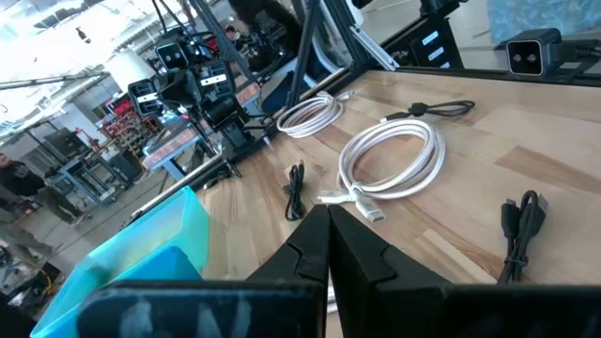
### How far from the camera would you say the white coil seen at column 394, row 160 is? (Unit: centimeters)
40 centimeters

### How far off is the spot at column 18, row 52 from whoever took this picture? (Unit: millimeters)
4088 millimeters

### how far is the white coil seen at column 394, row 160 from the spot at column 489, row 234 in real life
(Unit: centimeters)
17 centimeters

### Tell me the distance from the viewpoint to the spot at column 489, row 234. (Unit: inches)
10 inches

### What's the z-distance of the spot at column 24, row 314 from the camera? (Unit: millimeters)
2930 millimeters

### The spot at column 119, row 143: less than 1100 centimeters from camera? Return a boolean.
True

